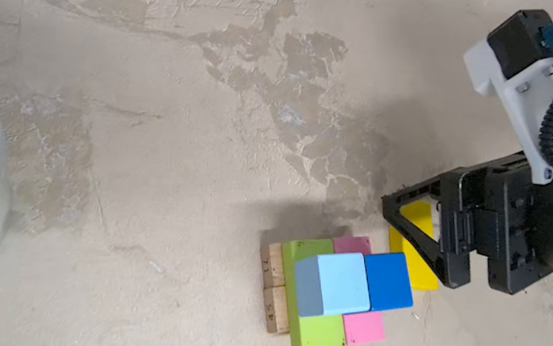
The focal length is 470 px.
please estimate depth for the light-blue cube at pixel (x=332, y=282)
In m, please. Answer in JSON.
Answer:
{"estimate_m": 0.254}
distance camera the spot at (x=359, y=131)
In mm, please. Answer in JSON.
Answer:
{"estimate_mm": 370}
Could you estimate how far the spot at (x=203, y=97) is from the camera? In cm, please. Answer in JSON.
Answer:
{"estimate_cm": 32.0}
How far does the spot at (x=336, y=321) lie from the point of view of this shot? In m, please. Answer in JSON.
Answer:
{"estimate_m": 0.281}
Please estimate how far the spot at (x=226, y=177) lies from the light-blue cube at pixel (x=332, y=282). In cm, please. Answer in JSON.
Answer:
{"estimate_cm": 10.0}
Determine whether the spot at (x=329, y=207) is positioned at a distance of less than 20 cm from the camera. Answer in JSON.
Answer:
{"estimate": false}
